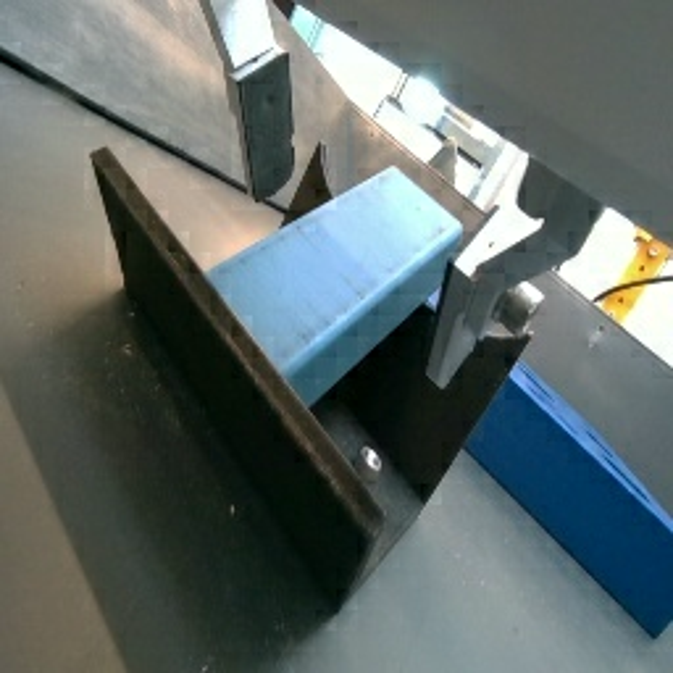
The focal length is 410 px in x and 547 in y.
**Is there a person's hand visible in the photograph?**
No, there is not.

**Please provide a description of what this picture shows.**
The picture shows a light blue block resting at an angle in a dark, open channel-shaped holder on a grey surface, with metal gripper fingers above it and a darker blue object with holes to the right.

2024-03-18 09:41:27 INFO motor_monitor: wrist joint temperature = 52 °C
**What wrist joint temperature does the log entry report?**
The log entry reports a wrist joint temperature of 52 °C.

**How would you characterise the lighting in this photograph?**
The lighting is uneven, with a bright, overexposed background at the upper right and darker shadows in the foreground.

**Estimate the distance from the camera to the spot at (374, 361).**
18.5 cm.

